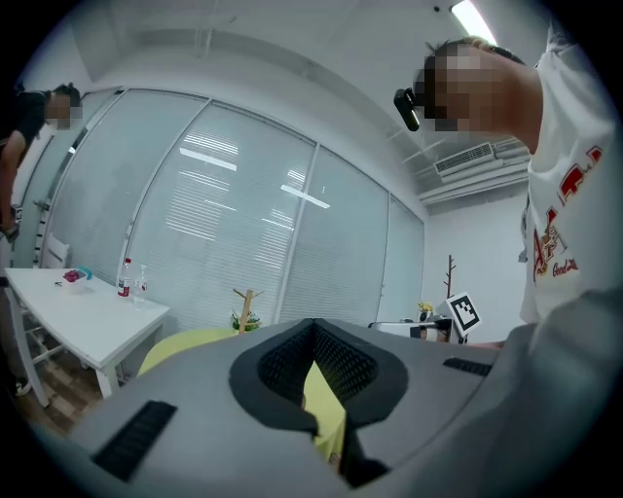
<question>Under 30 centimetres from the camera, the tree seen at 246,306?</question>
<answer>No.</answer>
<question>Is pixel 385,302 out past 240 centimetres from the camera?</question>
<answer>No.</answer>
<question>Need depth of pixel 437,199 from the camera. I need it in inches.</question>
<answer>Looks like 75.0 inches.</answer>
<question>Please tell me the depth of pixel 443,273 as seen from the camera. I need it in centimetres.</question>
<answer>Approximately 179.4 centimetres.</answer>
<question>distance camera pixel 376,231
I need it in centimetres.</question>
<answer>Pixel 376,231 sits about 152.1 centimetres away.</answer>
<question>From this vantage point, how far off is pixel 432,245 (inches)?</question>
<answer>Somewhere near 80.3 inches.</answer>
